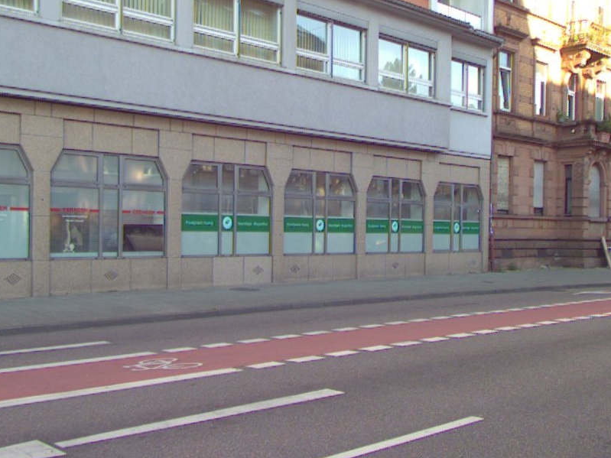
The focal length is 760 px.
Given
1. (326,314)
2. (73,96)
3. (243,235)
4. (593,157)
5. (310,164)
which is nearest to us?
(326,314)

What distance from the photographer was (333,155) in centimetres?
2187

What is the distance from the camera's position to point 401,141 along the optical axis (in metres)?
23.6

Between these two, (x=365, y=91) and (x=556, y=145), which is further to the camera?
(x=556, y=145)

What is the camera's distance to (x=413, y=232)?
24596 millimetres

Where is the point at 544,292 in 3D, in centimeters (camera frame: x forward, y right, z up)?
(2061, 629, -163)

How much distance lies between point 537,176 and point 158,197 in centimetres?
1803

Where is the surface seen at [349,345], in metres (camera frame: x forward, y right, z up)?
(10.56, 0.59, -1.55)

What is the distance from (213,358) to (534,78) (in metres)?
24.0

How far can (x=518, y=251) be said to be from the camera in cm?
2896

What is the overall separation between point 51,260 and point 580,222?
22079 millimetres

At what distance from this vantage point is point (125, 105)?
16.5m

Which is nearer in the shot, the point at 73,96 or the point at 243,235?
the point at 73,96

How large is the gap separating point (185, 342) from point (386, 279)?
11.9 metres

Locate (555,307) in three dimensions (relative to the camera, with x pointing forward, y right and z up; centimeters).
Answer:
(1630, 521, -159)

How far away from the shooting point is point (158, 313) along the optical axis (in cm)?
1381

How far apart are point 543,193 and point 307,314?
750 inches

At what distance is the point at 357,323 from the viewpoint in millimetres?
13248

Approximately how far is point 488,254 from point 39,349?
66.3ft

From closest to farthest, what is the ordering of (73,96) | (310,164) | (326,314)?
(326,314) < (73,96) < (310,164)

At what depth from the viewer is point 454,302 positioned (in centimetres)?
1752

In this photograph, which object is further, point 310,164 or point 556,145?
point 556,145

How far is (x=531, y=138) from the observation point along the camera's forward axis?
29.7 m
